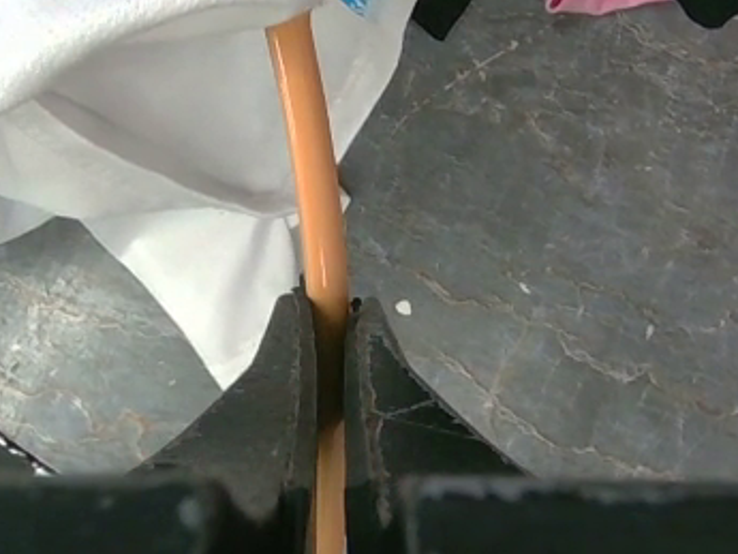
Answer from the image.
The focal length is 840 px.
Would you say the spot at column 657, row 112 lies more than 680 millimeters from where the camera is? No
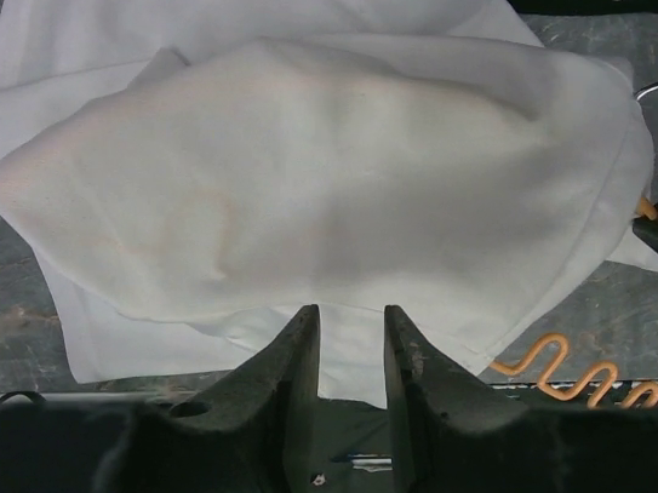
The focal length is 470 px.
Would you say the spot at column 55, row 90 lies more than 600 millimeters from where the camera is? No
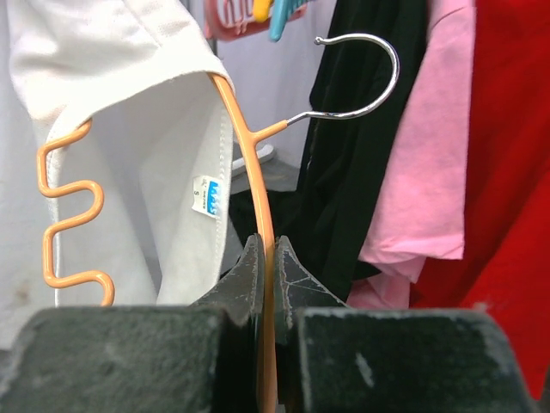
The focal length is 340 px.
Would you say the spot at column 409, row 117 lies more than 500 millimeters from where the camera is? No
